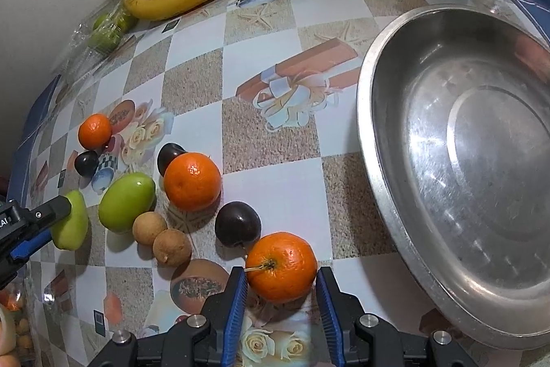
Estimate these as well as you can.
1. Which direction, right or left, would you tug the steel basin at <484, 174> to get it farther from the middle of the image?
Right
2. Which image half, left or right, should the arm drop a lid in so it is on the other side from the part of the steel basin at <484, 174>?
Left
